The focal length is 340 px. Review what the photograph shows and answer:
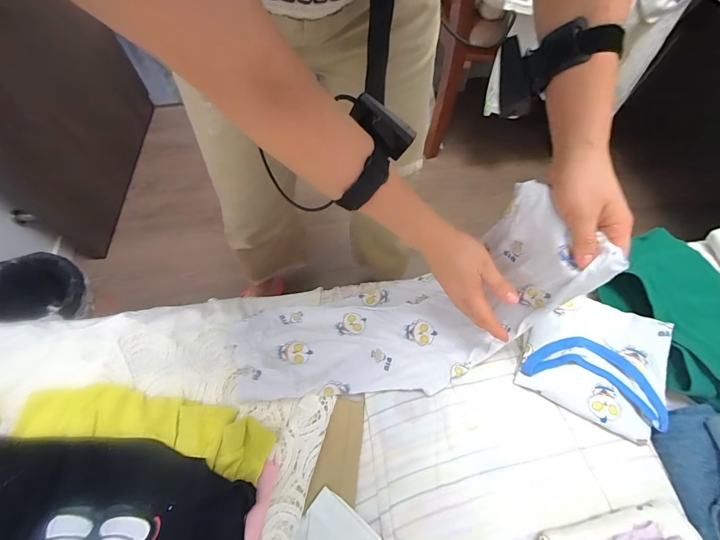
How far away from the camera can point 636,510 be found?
361mm

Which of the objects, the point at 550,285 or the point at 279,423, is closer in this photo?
the point at 550,285

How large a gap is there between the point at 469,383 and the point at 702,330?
322 millimetres

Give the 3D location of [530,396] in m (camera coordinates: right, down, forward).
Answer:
(0.222, 0.165, 0.443)

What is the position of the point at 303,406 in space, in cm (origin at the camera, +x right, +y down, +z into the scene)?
(-6.9, 16.8, 41.6)

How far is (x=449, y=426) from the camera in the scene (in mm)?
423

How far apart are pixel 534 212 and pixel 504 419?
263 millimetres

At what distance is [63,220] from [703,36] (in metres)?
1.867

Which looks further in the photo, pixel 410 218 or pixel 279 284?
pixel 279 284

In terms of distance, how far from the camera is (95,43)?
1214mm

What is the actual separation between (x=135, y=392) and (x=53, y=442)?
91 millimetres

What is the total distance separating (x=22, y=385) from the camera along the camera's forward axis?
17.12 inches

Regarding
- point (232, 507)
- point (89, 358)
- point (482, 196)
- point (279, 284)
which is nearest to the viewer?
point (232, 507)

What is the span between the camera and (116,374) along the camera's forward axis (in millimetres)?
436

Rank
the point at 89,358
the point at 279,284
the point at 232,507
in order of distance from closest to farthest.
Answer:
1. the point at 232,507
2. the point at 89,358
3. the point at 279,284

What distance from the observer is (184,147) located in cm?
137.4

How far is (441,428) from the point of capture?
42.2 cm

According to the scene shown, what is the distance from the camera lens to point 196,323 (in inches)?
19.44

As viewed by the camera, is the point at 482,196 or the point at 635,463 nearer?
the point at 635,463

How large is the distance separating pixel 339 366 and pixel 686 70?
1.134m

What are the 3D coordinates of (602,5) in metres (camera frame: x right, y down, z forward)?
(0.199, -0.217, 0.278)

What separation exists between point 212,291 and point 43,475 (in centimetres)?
74.2

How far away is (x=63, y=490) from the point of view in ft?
1.207
